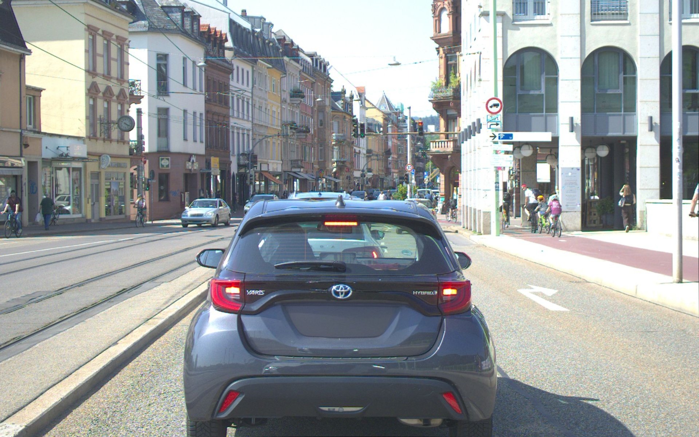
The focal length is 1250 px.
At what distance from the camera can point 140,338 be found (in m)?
12.2

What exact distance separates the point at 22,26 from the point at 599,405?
5222 cm

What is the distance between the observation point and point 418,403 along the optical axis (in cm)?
665

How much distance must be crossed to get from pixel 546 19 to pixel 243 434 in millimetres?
40404

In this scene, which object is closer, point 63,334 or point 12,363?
point 12,363

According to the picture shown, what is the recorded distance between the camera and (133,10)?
73.2 metres

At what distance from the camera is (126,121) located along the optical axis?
237 ft

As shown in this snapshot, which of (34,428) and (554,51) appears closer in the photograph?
(34,428)

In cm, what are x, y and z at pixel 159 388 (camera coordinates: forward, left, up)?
(986, 148, -137)

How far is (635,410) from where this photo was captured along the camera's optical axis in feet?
29.9

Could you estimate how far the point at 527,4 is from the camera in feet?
150

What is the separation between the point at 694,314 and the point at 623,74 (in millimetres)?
30674

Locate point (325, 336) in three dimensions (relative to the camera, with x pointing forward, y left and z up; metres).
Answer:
(6.77, 0.12, -0.66)

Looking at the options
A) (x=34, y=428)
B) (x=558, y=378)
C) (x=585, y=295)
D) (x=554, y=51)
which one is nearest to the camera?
(x=34, y=428)

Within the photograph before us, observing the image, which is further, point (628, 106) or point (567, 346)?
point (628, 106)

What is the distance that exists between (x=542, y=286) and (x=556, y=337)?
7.77 m

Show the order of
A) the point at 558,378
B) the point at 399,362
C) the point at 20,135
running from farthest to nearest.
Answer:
the point at 20,135 > the point at 558,378 > the point at 399,362

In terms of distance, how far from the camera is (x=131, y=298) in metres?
17.7

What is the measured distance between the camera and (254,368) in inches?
260

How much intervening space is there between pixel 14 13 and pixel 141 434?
171ft

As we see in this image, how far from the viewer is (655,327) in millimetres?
14814

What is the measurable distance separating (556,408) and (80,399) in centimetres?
344

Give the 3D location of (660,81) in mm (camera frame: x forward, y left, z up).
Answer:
(45284, -11390, 4794)
